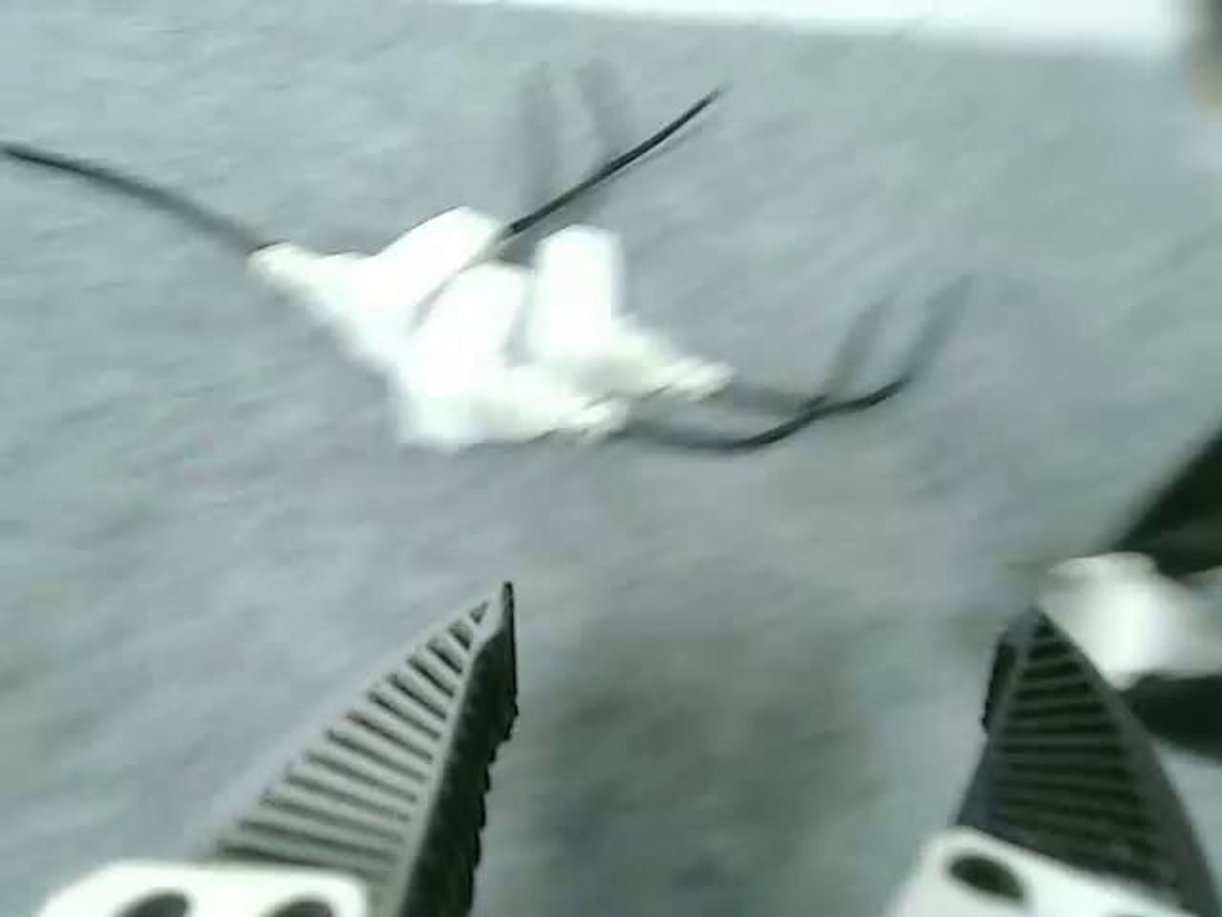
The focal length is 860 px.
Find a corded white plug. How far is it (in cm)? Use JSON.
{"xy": [583, 335], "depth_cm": 21.4}
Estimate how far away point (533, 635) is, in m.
0.186
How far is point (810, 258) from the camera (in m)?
0.231
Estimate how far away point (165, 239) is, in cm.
21.1
